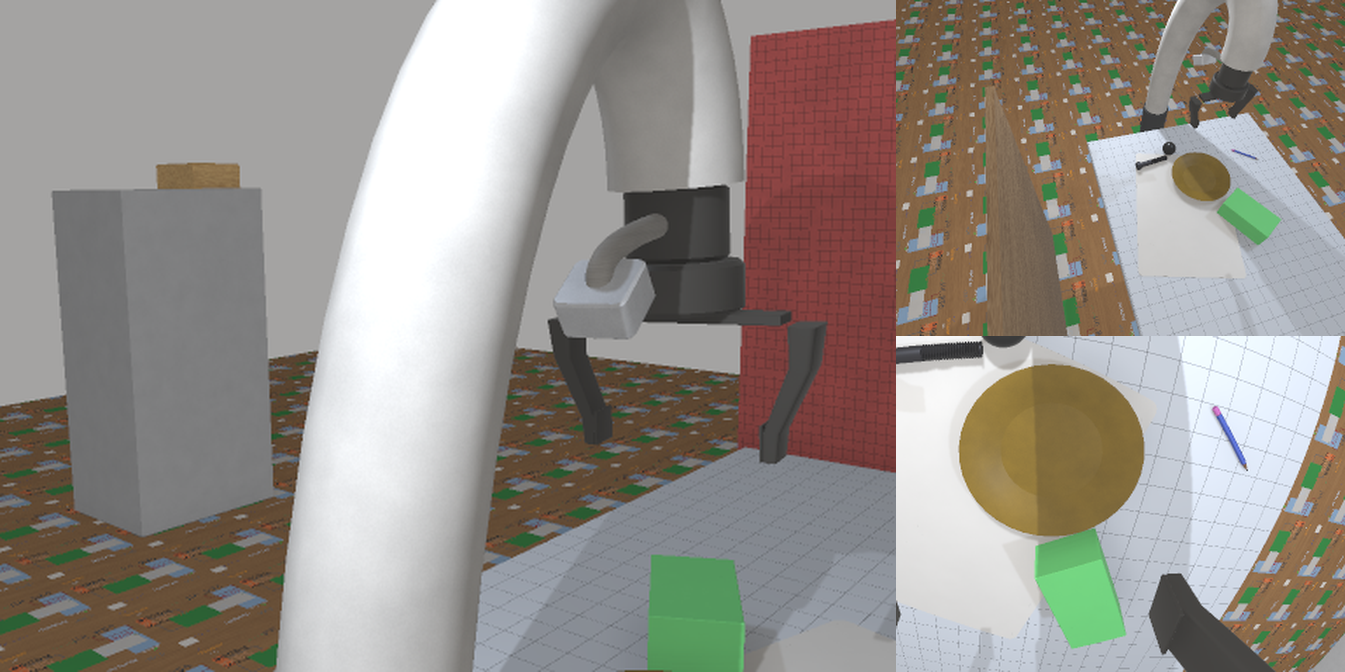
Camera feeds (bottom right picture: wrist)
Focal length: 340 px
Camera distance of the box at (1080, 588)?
In this image, the depth of the box at (1080, 588) is roughly 34.6 cm.
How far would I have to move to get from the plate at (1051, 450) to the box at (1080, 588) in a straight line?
Measured in 3D, the distance from the plate at (1051, 450) to the box at (1080, 588) is 14.4 cm.
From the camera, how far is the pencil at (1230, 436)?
The range from the camera to the pencil at (1230, 436) is 35.0 cm.
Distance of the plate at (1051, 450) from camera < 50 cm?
Yes
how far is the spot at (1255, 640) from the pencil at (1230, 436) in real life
Between the pencil at (1230, 436) and the spot at (1255, 640), the distance is 178.1 cm.
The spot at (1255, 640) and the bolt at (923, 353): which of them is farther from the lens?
Of the spot at (1255, 640) and the bolt at (923, 353), the camera is farther from the spot at (1255, 640).
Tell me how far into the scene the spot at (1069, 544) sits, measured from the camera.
The camera sees the spot at (1069, 544) at a depth of 36.4 cm.
